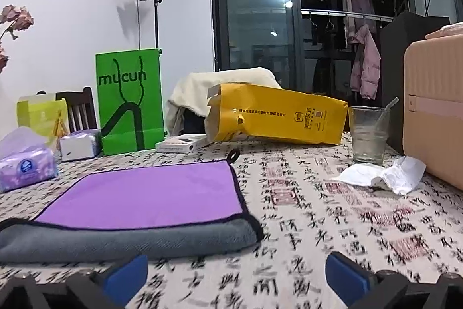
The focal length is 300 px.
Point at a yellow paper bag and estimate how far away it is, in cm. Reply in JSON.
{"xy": [254, 110], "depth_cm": 62.5}
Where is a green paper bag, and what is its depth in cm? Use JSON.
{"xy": [127, 77], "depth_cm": 70.3}
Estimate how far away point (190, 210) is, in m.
0.358
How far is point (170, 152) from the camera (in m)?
0.715
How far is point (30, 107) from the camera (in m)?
0.643
